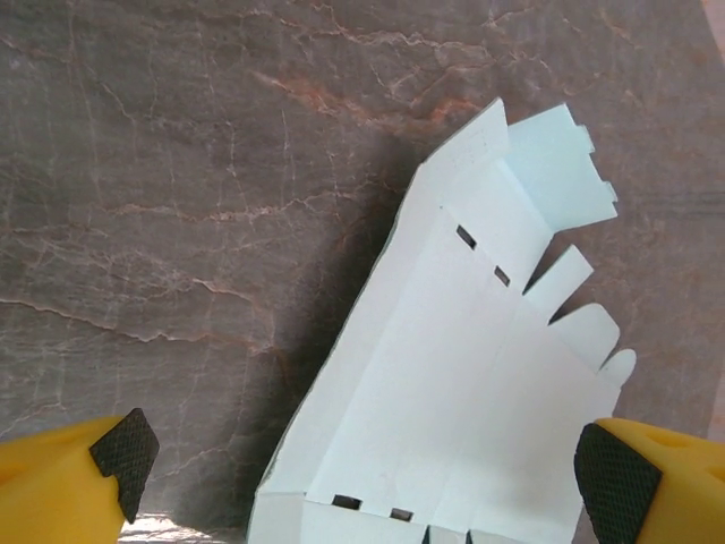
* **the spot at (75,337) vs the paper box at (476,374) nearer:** the spot at (75,337)
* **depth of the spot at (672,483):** 0.066 meters
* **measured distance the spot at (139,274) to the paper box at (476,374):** 0.187 meters
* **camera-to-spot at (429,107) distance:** 0.219 meters
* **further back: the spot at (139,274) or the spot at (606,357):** the spot at (606,357)
